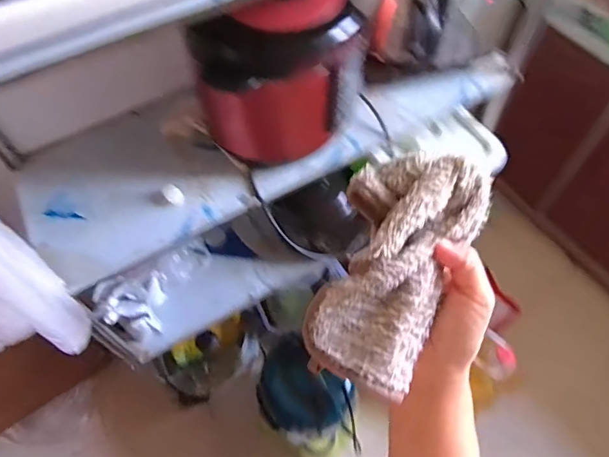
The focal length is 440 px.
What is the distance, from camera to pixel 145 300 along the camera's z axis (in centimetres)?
100.0

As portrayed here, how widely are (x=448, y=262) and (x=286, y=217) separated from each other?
0.994m

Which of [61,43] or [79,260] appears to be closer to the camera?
[61,43]

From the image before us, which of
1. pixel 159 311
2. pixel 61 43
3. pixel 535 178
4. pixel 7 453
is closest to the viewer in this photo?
pixel 61 43

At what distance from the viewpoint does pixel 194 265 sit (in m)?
1.118

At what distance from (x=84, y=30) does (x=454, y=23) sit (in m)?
1.054

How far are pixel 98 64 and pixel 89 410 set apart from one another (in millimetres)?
1104

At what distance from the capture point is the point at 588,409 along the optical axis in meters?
1.698

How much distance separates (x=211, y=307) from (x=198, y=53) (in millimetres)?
663

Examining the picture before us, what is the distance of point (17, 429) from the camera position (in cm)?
134.1

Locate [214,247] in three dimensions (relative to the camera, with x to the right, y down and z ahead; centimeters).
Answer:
(-23.8, 4.9, 116.0)

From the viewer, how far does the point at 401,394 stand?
276mm

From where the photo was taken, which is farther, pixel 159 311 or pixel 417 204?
pixel 159 311

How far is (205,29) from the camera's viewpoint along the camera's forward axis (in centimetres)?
63.0

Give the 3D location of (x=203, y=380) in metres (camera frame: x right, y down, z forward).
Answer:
(-0.321, 0.482, 1.397)

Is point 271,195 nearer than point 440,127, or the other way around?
point 271,195

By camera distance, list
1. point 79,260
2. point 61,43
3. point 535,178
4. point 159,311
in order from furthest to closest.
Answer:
point 535,178 → point 159,311 → point 79,260 → point 61,43

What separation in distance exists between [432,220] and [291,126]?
1.723 ft

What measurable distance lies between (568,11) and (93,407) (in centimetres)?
192.5

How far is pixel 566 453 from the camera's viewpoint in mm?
1673

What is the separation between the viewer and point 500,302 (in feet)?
4.192

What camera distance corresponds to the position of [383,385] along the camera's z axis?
0.269 metres

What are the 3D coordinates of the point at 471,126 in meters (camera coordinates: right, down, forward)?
(0.393, -0.243, 1.060)
